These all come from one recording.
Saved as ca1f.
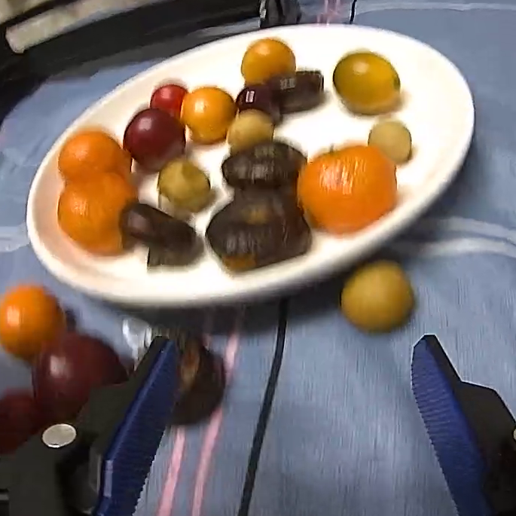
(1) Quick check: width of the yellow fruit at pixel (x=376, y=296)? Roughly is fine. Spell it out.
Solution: Three centimetres
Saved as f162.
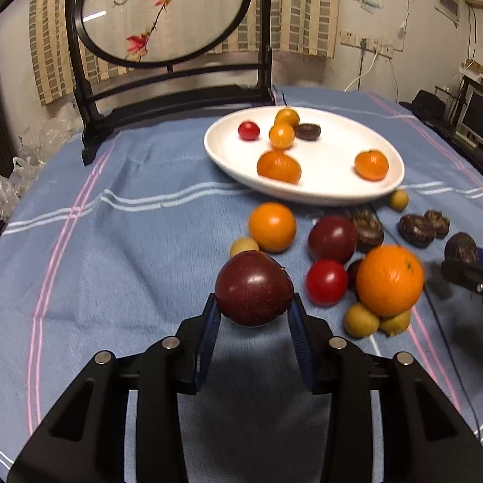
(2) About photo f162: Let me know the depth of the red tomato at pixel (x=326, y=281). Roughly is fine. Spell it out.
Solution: Fourteen centimetres
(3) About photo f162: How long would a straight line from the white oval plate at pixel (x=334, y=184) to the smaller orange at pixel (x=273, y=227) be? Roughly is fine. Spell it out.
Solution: Twelve centimetres
